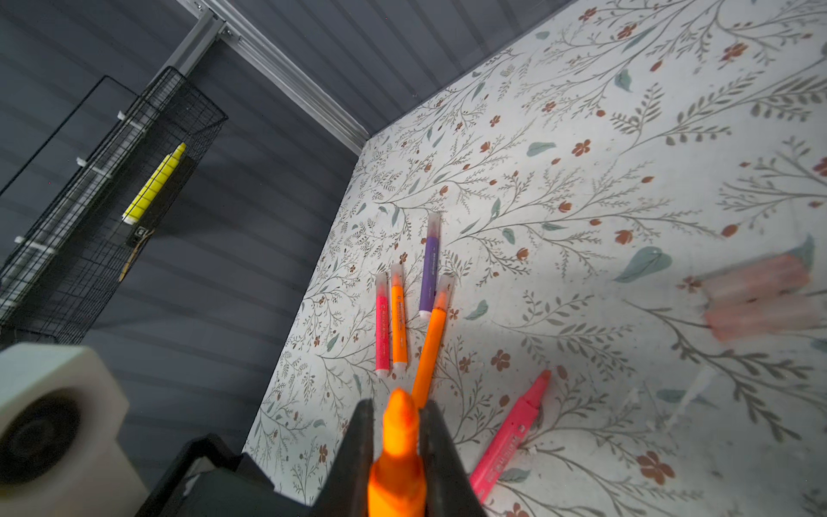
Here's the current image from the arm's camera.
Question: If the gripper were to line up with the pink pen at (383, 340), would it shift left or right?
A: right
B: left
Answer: B: left

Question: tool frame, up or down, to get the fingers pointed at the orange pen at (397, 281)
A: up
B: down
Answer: B: down

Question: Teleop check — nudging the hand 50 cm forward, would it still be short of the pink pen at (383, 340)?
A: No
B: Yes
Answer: A: No

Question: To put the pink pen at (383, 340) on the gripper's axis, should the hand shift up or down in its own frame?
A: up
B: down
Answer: B: down

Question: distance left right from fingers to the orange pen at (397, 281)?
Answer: 0.7 cm to the left

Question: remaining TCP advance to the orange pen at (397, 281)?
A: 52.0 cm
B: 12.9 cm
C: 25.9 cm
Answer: C: 25.9 cm

